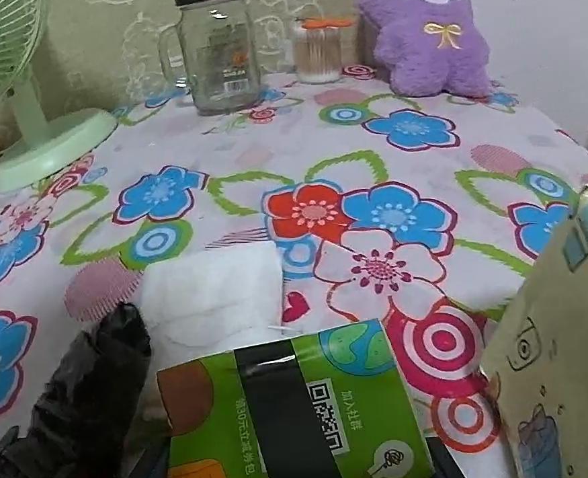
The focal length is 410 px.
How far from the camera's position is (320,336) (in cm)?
12.0

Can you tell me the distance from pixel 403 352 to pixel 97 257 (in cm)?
20.1

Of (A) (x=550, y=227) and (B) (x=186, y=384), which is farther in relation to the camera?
(A) (x=550, y=227)

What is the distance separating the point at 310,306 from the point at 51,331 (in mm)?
150

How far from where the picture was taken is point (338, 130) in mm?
357

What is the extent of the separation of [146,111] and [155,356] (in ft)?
1.367

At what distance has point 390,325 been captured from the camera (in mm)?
184

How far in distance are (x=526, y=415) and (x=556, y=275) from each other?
0.160ft

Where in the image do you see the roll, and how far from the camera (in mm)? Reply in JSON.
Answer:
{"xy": [86, 395], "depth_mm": 124}

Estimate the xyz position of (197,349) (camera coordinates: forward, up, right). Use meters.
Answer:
(0.153, -0.042, -0.037)

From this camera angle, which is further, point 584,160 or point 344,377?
point 584,160

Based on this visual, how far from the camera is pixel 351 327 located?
12.2cm

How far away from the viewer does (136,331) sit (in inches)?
5.77

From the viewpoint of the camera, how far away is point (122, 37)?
1.571 ft

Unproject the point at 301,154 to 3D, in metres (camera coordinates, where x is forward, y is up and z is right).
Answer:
(0.325, 0.068, 0.006)

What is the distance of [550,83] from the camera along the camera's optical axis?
56.0cm

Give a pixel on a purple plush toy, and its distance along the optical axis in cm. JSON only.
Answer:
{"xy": [425, 25], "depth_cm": 39.3}

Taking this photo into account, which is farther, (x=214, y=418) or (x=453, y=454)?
(x=453, y=454)

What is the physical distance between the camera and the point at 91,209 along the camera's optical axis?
1.008ft
